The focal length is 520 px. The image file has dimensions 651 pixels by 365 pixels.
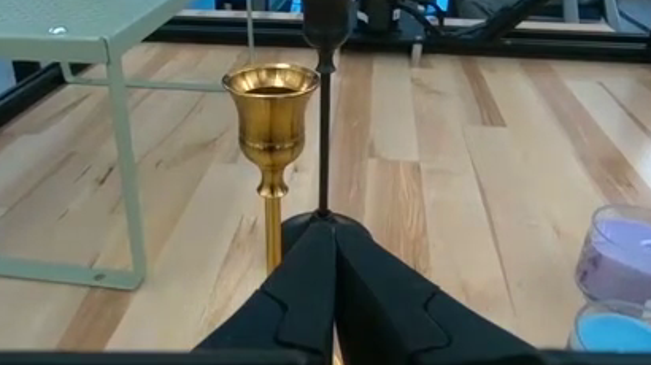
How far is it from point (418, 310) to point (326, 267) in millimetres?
19

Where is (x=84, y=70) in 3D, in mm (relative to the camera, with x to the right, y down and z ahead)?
(-308, -143, 632)

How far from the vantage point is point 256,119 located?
17.3cm

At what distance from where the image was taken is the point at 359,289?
0.265 feet

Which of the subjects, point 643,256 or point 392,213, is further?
point 392,213

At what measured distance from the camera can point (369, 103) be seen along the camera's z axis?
560 millimetres

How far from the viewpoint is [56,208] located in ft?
1.248

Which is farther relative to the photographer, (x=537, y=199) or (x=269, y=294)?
(x=537, y=199)

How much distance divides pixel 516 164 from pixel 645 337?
22.7 centimetres

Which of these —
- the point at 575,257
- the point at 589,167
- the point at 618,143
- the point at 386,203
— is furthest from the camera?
the point at 618,143

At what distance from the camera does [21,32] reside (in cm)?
24.3

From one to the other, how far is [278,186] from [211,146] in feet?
0.969

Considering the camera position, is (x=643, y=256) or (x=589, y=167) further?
(x=589, y=167)

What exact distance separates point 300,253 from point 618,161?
0.458 meters

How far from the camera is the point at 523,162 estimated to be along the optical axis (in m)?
0.462

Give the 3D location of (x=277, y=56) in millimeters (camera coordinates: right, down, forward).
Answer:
(-67, -172, 693)

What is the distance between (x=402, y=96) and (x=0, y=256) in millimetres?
422

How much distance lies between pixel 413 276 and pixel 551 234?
1.082 feet

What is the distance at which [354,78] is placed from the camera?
2.050 feet

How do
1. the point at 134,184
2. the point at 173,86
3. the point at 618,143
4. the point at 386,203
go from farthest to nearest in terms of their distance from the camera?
the point at 173,86 > the point at 618,143 > the point at 386,203 > the point at 134,184

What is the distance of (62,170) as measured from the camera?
42.8cm

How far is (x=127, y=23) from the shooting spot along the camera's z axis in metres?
0.255

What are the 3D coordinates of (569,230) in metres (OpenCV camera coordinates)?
(0.173, 0.034, 0.379)
